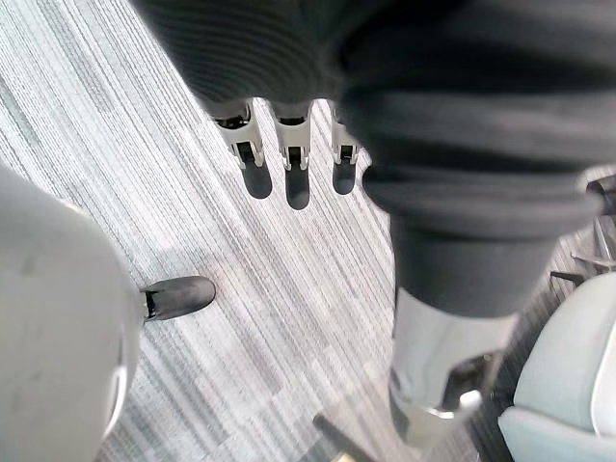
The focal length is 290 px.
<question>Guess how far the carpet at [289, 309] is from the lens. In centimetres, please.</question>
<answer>Somewhere near 59 centimetres.</answer>
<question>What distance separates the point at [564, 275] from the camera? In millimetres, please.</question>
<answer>Maybe 1023 millimetres.</answer>
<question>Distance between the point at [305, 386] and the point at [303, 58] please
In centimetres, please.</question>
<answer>It's about 62 centimetres.</answer>
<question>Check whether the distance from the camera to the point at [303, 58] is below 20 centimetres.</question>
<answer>yes</answer>
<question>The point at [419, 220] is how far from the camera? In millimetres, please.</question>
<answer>Close to 58 millimetres.</answer>
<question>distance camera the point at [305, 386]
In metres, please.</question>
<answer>It's roughly 0.58 metres from the lens.</answer>
